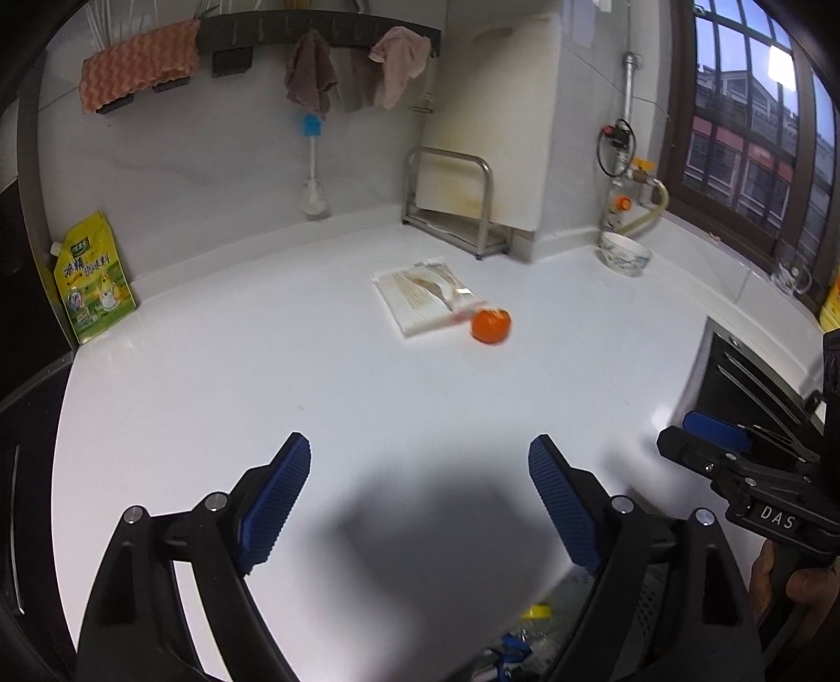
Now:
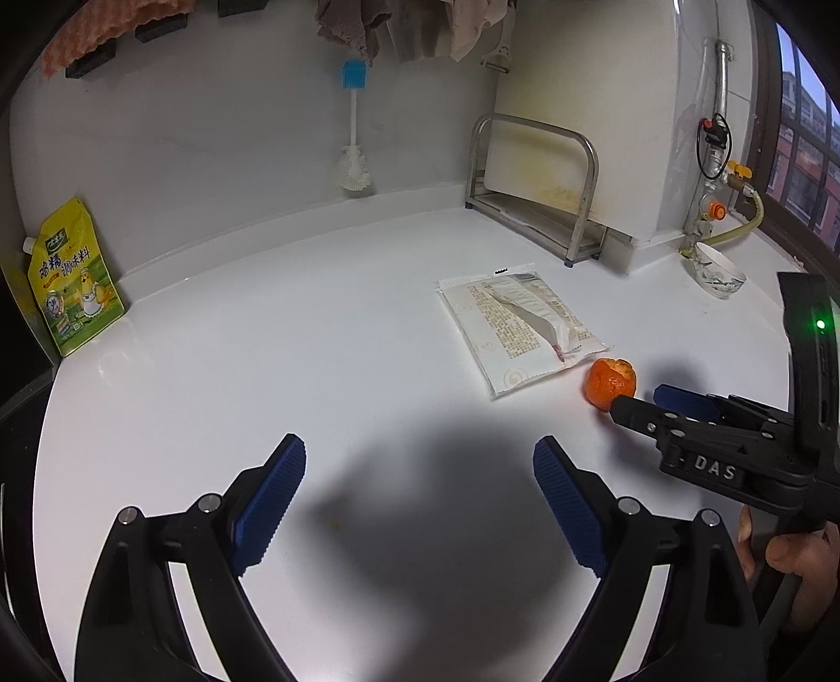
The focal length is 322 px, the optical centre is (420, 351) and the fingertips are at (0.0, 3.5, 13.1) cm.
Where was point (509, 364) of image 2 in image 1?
[413, 314]
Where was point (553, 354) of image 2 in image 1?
[443, 306]
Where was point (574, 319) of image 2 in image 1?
[460, 285]
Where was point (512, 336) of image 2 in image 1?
[416, 298]
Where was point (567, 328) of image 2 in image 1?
[452, 288]
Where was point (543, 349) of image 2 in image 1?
[436, 302]
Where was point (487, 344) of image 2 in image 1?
[400, 304]
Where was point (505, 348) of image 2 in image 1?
[411, 305]
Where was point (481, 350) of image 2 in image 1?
[396, 308]
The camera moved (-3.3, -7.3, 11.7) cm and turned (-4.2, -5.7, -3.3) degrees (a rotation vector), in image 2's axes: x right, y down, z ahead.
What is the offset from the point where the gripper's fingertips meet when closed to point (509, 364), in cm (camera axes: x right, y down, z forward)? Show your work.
Match in image 1: (413, 314)
Lens distortion: small
With the camera's turn undone = (413, 314) rotated by (4.2, 5.7, 3.3) degrees = (448, 290)
Disparity in y = 290 − 364 = -74 px
Pixels from centre = 290 − 351 = -61 px
Depth = (focal length × move down − pixels from centre × move ahead) ÷ disparity = (322 × (-7.3) − (-61) × 11.7) ÷ (-74) = (-2350.6 − (-713.7)) ÷ (-74) = -1636.9 ÷ (-74) = 22.1 cm
Right of the camera ≈ 6.3 cm
Down from the camera ≈ 0.9 cm
Offset = (right, down, depth) − fingertips = (6.3, 0.9, 22.1) − (0.0, 3.5, 13.1) = (6.3, -2.6, 9.0) cm
If I closed now, would that point be between the fingertips? no
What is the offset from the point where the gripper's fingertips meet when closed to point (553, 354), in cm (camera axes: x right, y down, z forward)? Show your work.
Match in image 1: (443, 306)
Lens distortion: too large to triangulate
Depth ≈ 21.2 cm
Right of the camera ≈ 9.4 cm
Down from the camera ≈ 0.2 cm
Offset = (right, down, depth) − fingertips = (9.4, 0.2, 21.2) − (0.0, 3.5, 13.1) = (9.4, -3.3, 8.1) cm
If I closed now, would that point be between the fingertips? no
